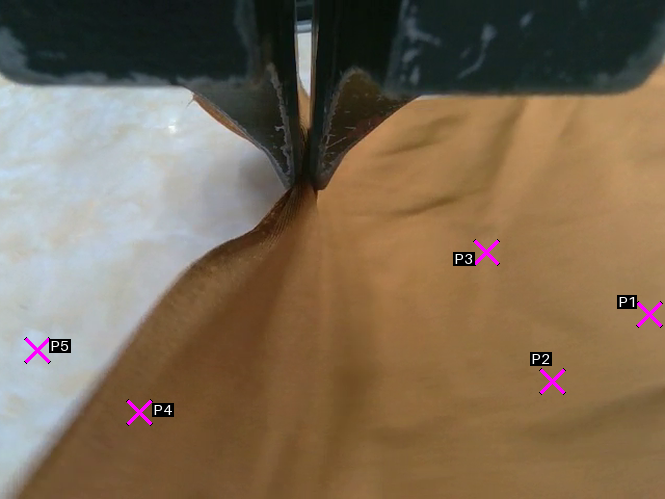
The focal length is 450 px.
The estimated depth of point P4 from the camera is 6.8 inches.
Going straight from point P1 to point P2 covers 1.9 inches.
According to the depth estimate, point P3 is 7.9 inches from the camera.
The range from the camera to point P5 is 7.5 inches.
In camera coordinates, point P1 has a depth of 7.1 inches.
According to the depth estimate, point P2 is 6.6 inches from the camera.
